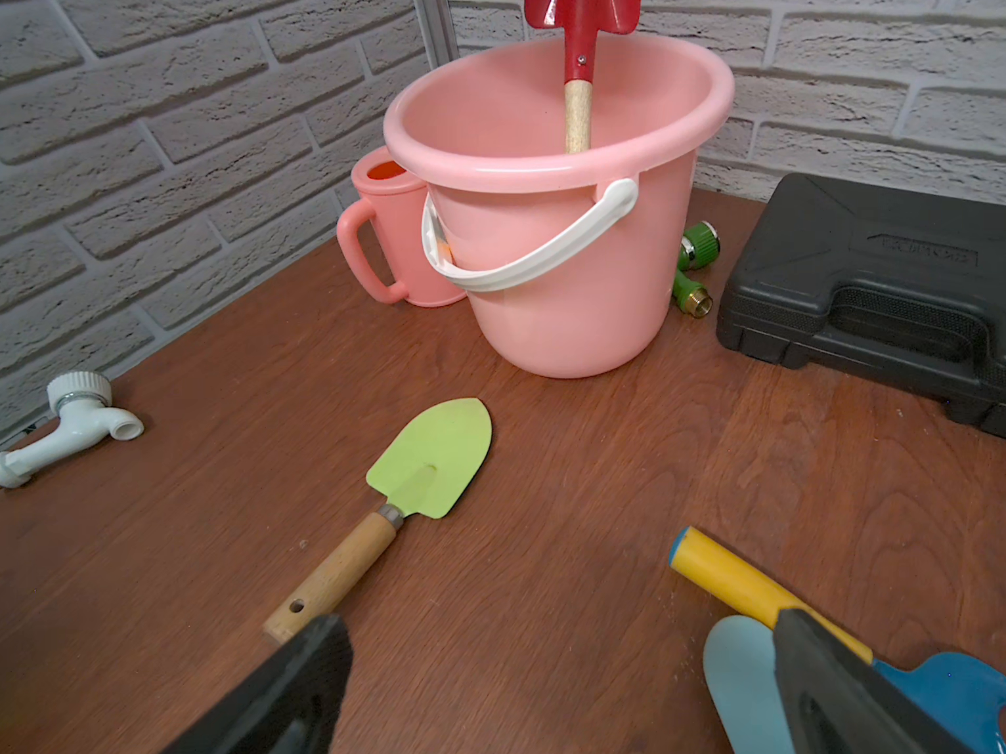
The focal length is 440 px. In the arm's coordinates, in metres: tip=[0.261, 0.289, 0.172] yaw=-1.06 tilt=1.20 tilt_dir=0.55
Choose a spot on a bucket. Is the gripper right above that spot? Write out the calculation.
Bucket: at (551, 231)
Where the gripper would land: (605, 741)
Error right in the image ≈ -0.014 m
Error up in the image ≈ 0.203 m
Image right, in the arm's axes = (cos(yaw), sin(yaw)) = (cos(-1.06), sin(-1.06)) = (0.489, -0.872)
Image up, in the arm's axes = (-sin(yaw), cos(yaw)) = (0.872, 0.489)
Move = error right × image right + error up × image up = -0.014 × (0.489, -0.872) + 0.203 × (0.872, 0.489) = (0.170, 0.111) m
Goal = tip + move = (0.261, 0.289) + (0.170, 0.111) = (0.431, 0.400) m
Distance to move = √(0.170² + 0.111²) = 0.203 m
Lined up (within 0.02 m)? 0.203 ≥ 0.02, so no
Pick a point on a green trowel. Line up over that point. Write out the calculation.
Green trowel: at (423, 471)
Where the gripper would land: (605, 741)
Error right in the image ≈ -0.127 m
Error up in the image ≈ 0.152 m
Image right, in the arm's axes = (cos(yaw), sin(yaw)) = (cos(-1.06), sin(-1.06)) = (0.489, -0.872)
Image up, in the arm's axes = (-sin(yaw), cos(yaw)) = (0.872, 0.489)
Move = error right × image right + error up × image up = -0.127 × (0.489, -0.872) + 0.152 × (0.872, 0.489) = (0.070, 0.185) m
Goal = tip + move = (0.261, 0.289) + (0.070, 0.185) = (0.331, 0.474) m
Distance to move = √(0.070² + 0.185²) = 0.198 m
Already lined up (within 0.02 m)? 0.198 ≥ 0.02, so no
